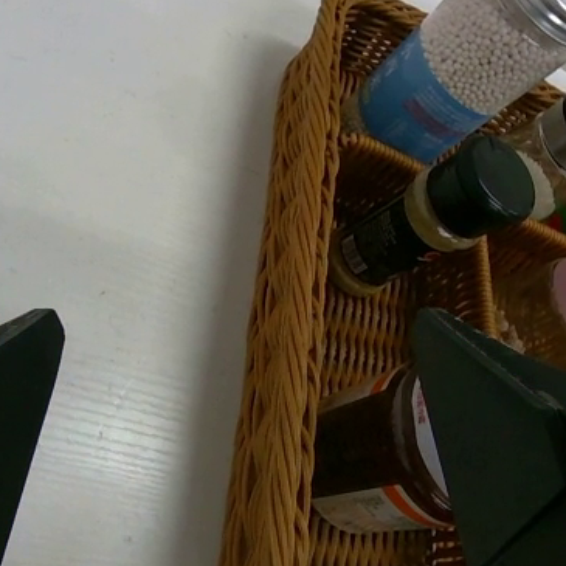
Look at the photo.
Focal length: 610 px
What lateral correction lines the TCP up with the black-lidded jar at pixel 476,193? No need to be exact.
0.09 meters to the right.
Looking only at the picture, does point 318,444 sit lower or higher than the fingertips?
Lower.
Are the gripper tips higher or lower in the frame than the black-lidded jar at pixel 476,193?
Lower.
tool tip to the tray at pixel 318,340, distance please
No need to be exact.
Roughly 0.09 meters.
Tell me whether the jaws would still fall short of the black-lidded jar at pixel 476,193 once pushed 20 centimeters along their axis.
No.
